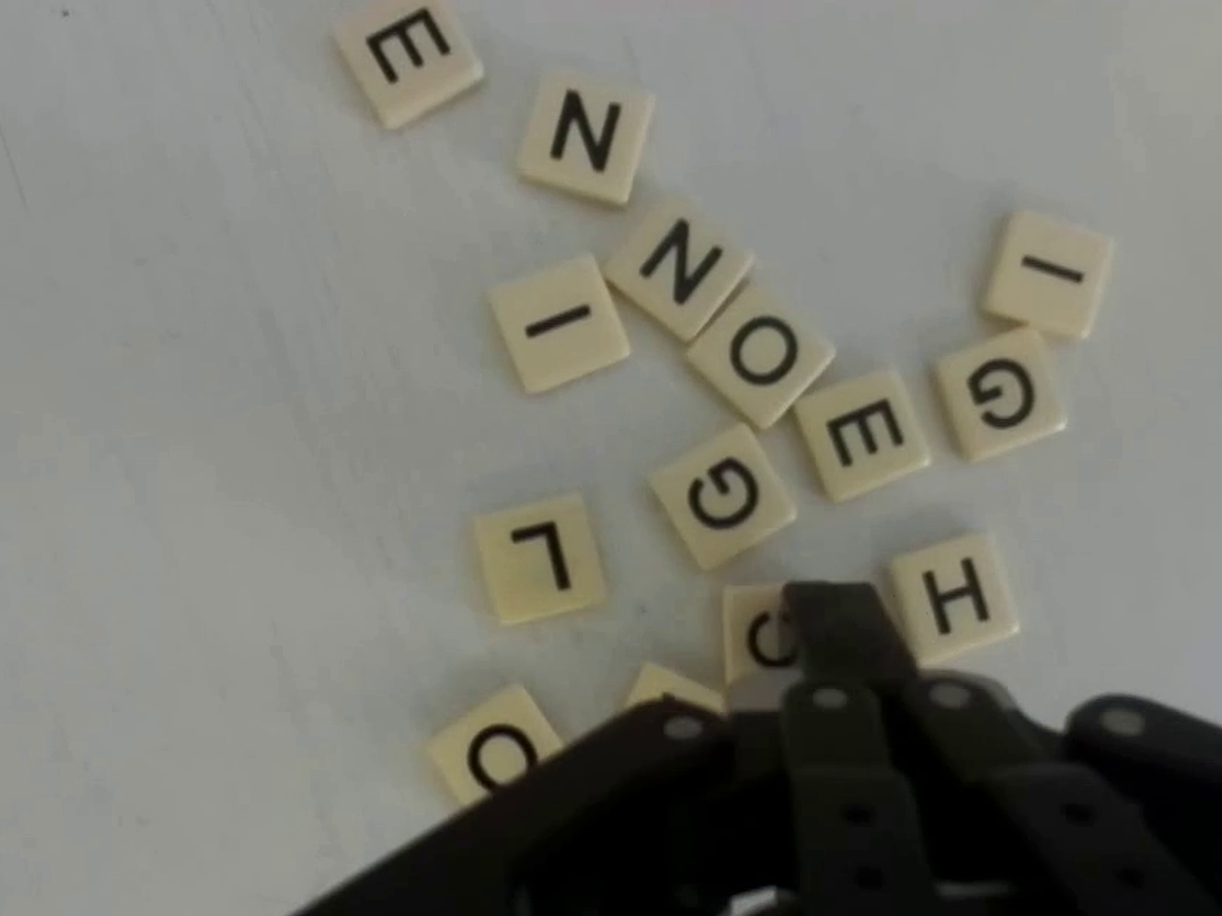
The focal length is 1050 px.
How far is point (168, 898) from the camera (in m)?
0.173
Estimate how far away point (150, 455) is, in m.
0.170
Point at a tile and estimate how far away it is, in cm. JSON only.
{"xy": [1051, 267], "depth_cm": 17.7}
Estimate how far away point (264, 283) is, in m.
0.171
